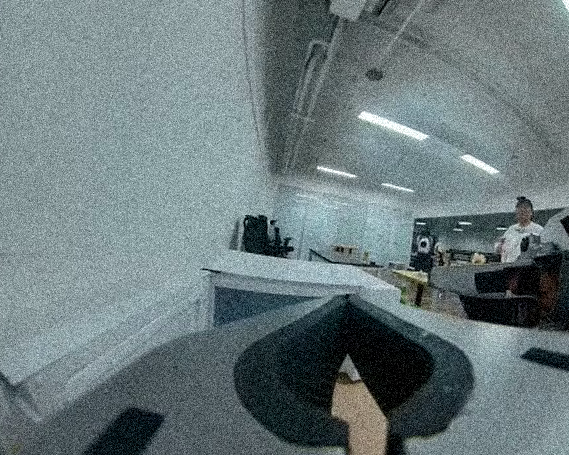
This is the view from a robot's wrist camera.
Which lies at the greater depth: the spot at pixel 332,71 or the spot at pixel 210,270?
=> the spot at pixel 332,71
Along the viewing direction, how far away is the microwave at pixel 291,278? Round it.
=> 0.4m
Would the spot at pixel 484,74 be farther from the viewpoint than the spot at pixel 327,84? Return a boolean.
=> false
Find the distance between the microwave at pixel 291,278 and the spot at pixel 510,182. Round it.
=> 6.5m
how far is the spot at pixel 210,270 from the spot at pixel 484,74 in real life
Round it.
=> 3.3m
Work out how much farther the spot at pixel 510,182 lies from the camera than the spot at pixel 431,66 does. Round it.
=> 1.3m
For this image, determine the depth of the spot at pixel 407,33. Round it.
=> 1.2m
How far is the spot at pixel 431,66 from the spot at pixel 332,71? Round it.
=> 1.6m
